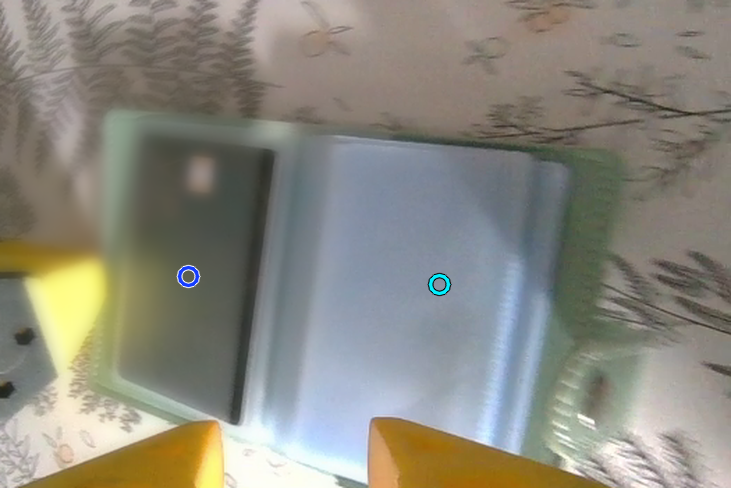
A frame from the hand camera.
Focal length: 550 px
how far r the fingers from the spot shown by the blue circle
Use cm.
9.1
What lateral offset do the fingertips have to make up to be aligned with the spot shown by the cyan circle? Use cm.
3.8 to the right
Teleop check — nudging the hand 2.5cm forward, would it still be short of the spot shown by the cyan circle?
yes
